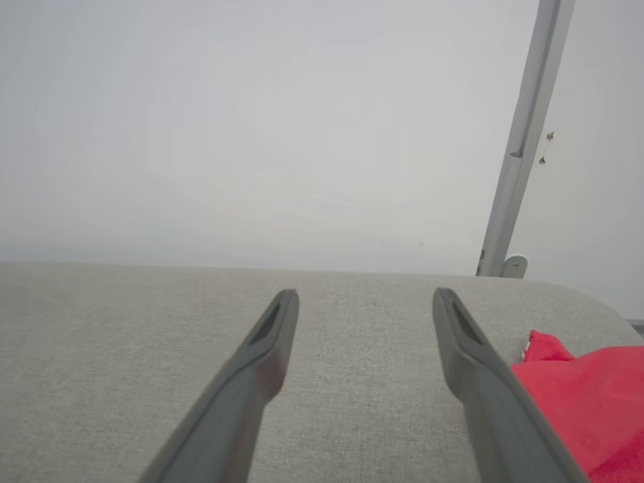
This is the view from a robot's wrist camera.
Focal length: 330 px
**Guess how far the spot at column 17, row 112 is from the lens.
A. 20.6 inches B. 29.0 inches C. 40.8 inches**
A

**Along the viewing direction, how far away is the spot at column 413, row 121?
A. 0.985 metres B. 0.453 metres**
B

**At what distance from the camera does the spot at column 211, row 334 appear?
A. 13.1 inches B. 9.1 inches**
A

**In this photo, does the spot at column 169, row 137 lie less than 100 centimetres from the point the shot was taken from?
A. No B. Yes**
B

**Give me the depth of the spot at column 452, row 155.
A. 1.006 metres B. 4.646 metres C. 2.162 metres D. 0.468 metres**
D

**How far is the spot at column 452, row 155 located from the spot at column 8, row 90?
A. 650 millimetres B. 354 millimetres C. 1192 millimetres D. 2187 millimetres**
A

